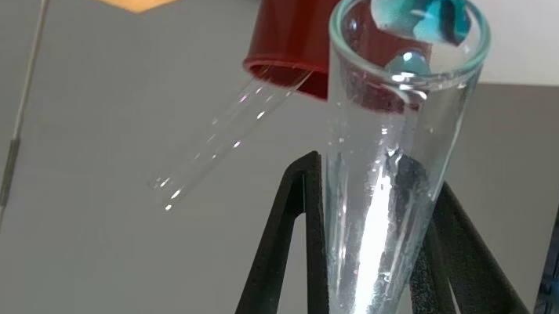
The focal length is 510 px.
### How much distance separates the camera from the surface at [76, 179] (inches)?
About 14.4 in from the camera.

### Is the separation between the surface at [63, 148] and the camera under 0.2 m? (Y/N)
N

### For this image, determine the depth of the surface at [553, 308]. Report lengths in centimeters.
Somewhere near 230.5 cm.

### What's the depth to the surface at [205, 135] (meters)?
Approximately 0.421 m.

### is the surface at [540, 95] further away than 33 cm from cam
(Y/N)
Y

